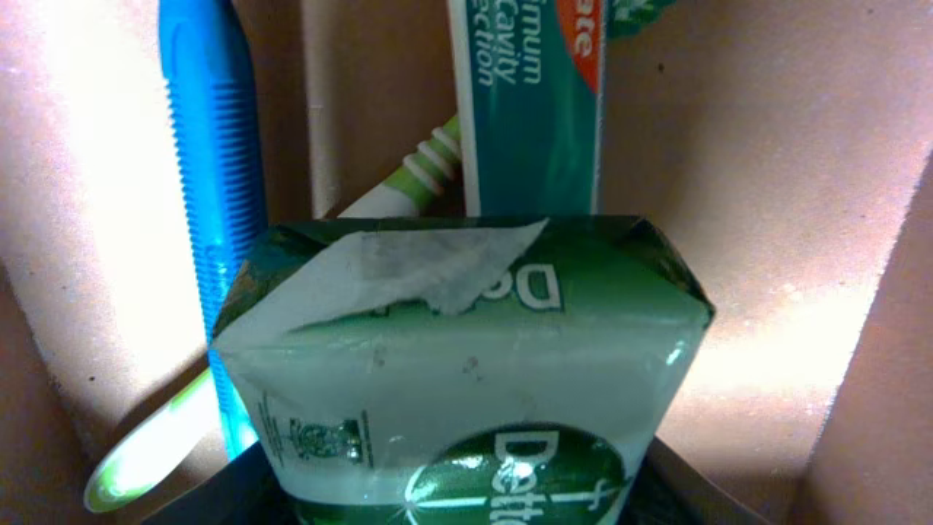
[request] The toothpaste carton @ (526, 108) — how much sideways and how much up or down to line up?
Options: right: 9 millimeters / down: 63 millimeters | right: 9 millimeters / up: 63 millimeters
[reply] right: 9 millimeters / up: 63 millimeters
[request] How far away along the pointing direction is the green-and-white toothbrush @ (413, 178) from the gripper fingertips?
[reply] 10 millimeters
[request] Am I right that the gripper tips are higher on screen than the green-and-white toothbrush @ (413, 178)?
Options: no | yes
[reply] no
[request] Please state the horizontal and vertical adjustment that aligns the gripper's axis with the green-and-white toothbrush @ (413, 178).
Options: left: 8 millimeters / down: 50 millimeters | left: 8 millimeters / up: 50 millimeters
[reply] left: 8 millimeters / up: 50 millimeters
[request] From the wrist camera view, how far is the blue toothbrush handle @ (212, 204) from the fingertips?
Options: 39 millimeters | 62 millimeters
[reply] 62 millimeters
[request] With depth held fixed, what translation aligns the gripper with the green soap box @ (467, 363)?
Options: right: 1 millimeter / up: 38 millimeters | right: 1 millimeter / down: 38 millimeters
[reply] right: 1 millimeter / up: 38 millimeters
